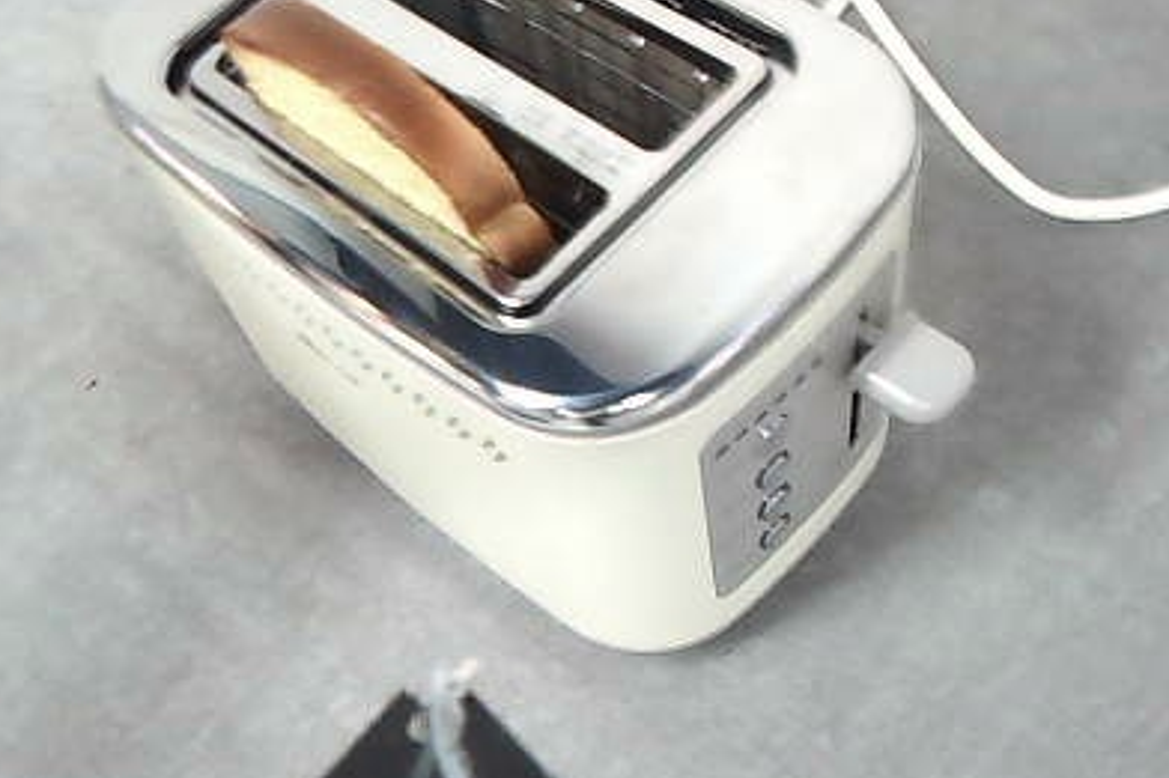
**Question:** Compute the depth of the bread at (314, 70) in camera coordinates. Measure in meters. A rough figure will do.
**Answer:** about 0.35 m

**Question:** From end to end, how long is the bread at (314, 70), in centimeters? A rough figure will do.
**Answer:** about 10 cm

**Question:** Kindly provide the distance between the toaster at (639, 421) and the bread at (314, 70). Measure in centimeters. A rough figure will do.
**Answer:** about 12 cm

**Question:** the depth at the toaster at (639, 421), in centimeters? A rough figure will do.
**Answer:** about 34 cm

